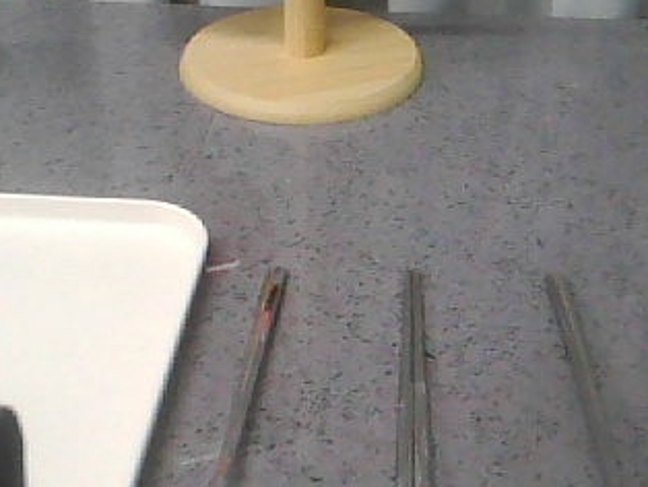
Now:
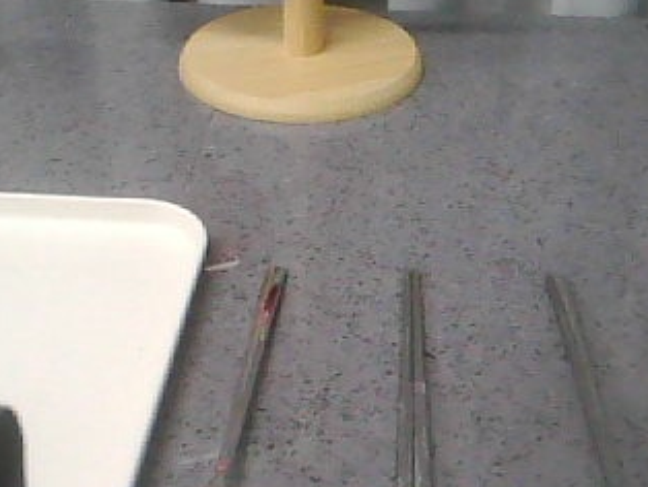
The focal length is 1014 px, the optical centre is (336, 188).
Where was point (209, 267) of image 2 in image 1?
[209, 267]
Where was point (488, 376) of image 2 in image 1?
[487, 376]
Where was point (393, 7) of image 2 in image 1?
[393, 8]
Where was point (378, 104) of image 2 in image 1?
[379, 105]
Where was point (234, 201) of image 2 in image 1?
[234, 201]
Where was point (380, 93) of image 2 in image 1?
[381, 95]
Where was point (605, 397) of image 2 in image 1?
[605, 397]
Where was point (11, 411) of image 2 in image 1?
on the gripper
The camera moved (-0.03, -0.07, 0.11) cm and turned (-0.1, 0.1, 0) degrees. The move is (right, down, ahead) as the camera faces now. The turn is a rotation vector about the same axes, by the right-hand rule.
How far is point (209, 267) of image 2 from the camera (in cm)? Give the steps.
Match in image 1: (209, 267)
Lens distortion: small
With the camera's turn undone = (209, 267) rotated by (0.1, -0.1, 0) degrees = (207, 265)
Parallax in x = 207 - 209 = -2 px, too small to triangulate
Depth by eye ~ 45.7 cm
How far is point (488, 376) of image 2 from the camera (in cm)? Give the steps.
Match in image 1: (487, 376)
Lens distortion: small
With the camera's turn undone = (487, 376) rotated by (0.1, -0.1, 0) degrees = (485, 374)
Parallax in x = 485 - 488 = -3 px, too small to triangulate
Depth by eye ~ 39.9 cm
